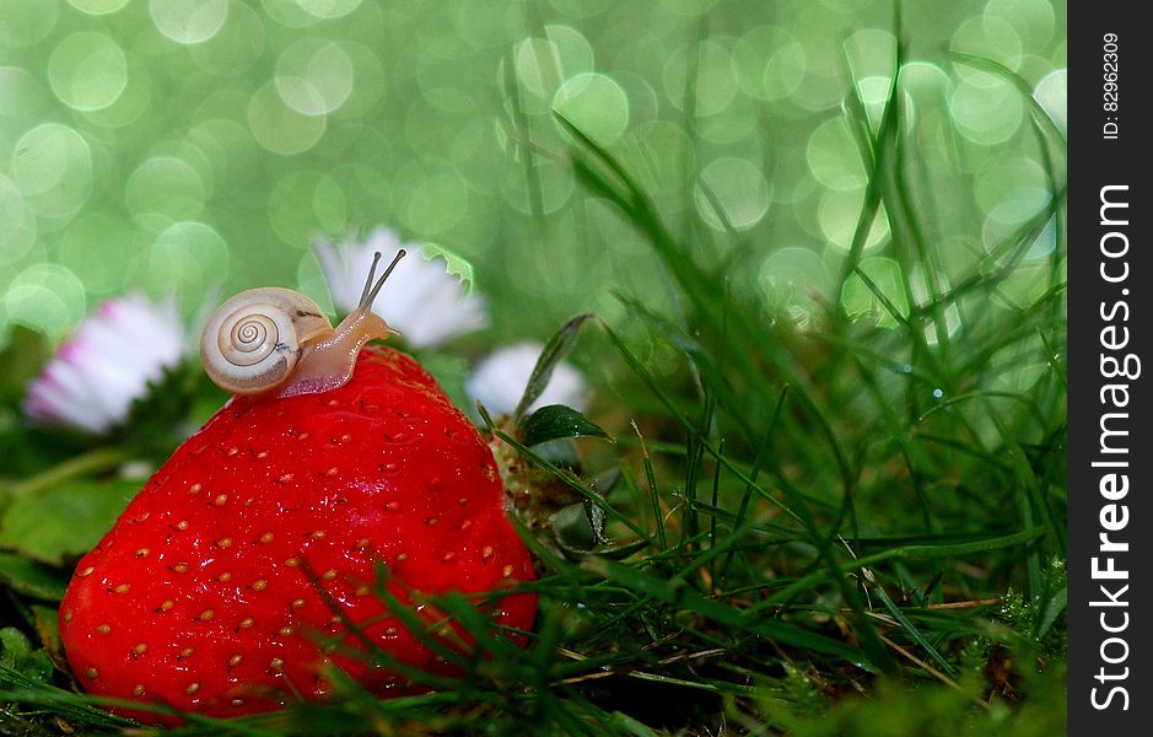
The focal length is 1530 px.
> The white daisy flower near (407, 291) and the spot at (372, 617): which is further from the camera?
The white daisy flower near (407, 291)
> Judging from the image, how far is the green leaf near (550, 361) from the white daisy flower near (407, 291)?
3.5cm
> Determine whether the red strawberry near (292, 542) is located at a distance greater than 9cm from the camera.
Yep
